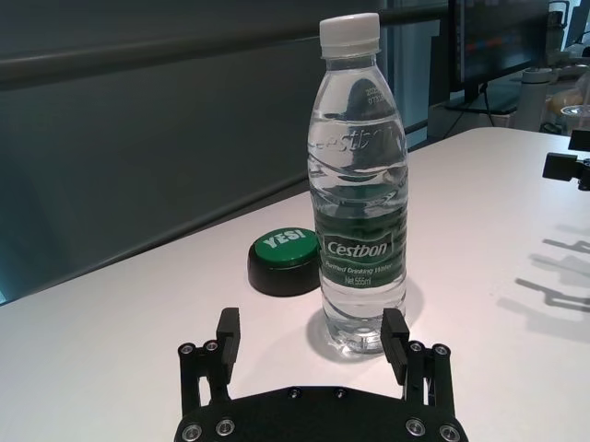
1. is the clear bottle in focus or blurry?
it's in focus
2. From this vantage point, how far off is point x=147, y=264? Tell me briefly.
Point x=147, y=264 sits 431 mm from the camera.
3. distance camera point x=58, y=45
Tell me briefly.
From the lens, point x=58, y=45 is about 700 mm away.
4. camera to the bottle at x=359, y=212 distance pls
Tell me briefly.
In camera coordinates, the bottle at x=359, y=212 has a depth of 212 mm.
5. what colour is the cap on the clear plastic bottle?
the cap is white.
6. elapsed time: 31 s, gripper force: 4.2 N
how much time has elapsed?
31 s
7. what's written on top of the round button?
it says "YES!" in white letters.
